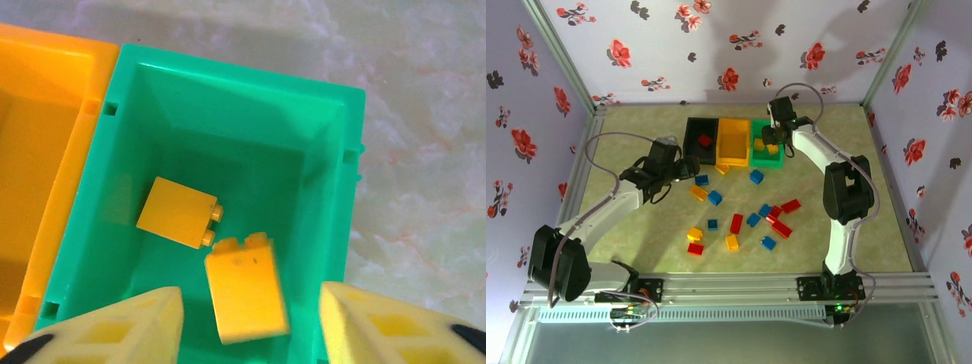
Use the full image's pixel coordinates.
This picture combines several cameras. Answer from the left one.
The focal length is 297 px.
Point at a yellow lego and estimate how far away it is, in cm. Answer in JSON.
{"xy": [246, 292], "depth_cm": 14.8}
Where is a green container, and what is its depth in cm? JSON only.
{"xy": [338, 190], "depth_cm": 13.0}
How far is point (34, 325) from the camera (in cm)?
11.8
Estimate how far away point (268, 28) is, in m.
0.233
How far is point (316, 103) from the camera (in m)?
0.143
